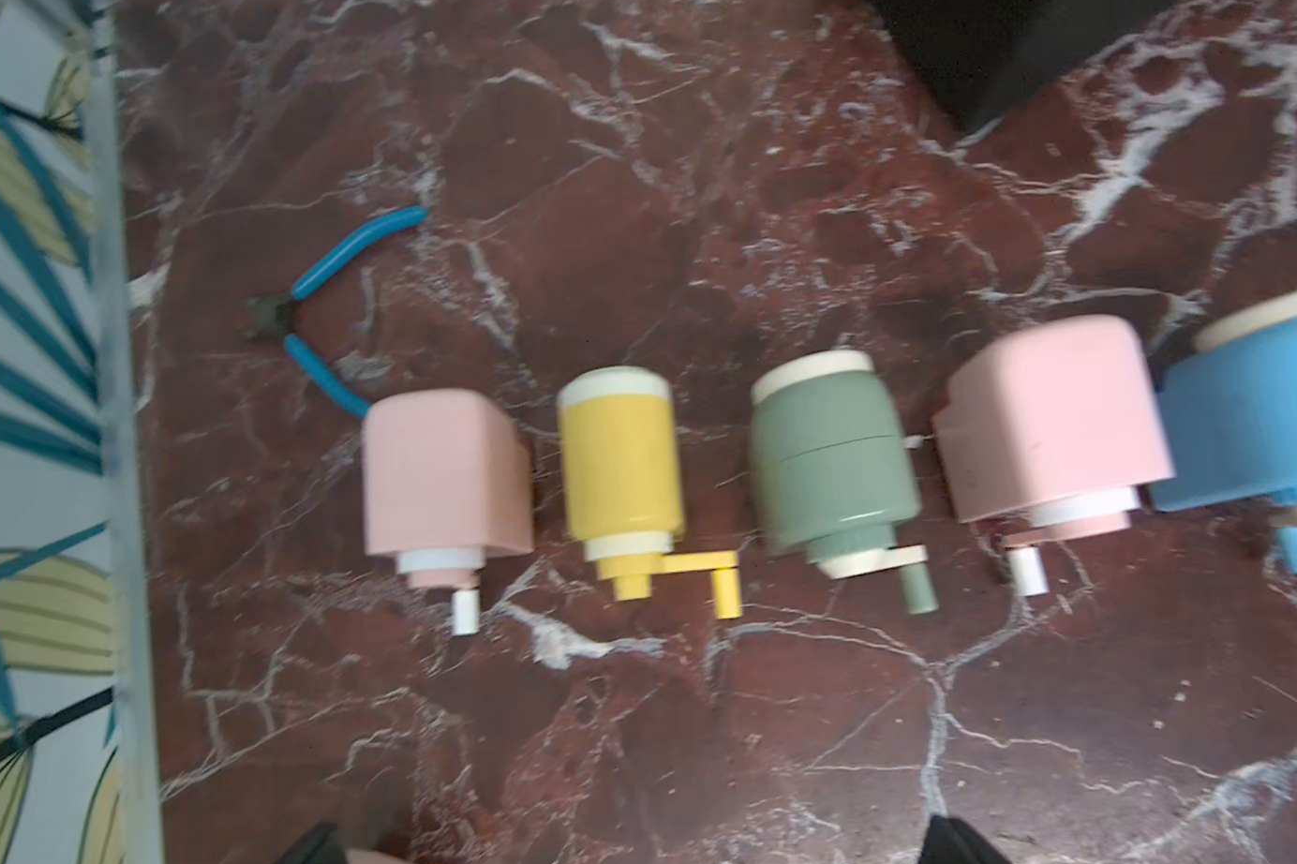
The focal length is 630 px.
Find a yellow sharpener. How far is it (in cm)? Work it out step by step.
Pixel: (615, 411)
Opposite edges: (570, 532), (679, 487)
Size in the image = √((679 − 570)² + (532 − 487)²) = 118 px
Physical size ≈ 4.7 cm
Depth = focal length × physical size ÷ size in the image = 630 × 4.7 ÷ 118 = 25.1 cm
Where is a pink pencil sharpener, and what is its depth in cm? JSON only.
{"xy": [1052, 442], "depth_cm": 23.5}
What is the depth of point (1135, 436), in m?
0.23
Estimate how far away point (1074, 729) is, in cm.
28.8
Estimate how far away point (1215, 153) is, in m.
0.32
